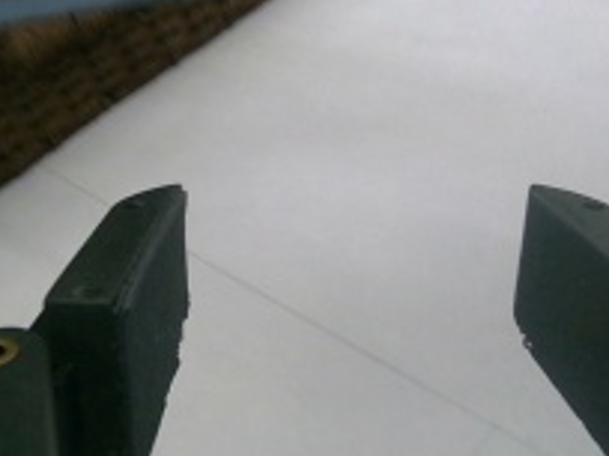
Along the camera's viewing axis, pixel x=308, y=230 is thirty centimetres out.
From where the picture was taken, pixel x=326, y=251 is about twenty-nine centimetres away.
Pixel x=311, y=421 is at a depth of twenty-four centimetres.
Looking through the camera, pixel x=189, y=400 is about twenty-five centimetres away.
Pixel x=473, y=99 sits thirty-four centimetres from the camera.
